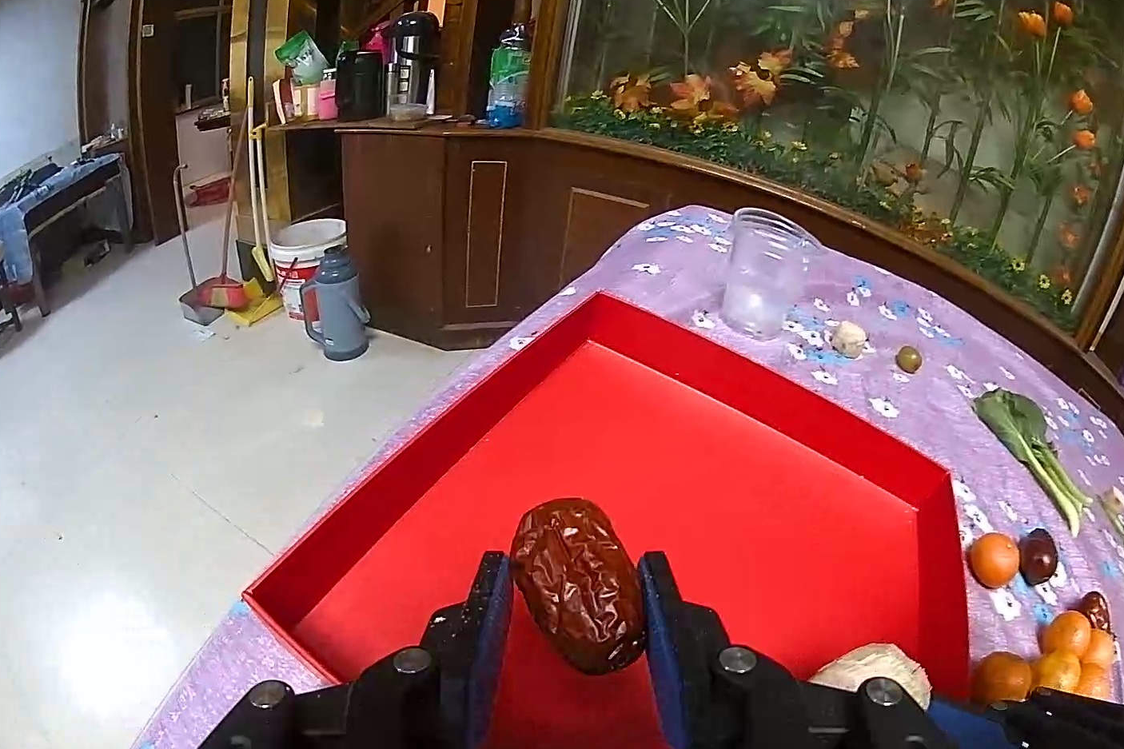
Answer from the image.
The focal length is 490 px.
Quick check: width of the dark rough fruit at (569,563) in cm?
The dark rough fruit at (569,563): about 2.5cm.
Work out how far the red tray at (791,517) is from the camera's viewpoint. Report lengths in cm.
That's 21.8cm.
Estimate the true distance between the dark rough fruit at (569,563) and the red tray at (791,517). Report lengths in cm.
Just about 15.5cm.
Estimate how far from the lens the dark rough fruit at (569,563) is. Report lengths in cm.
The camera is 10.6cm from the dark rough fruit at (569,563).
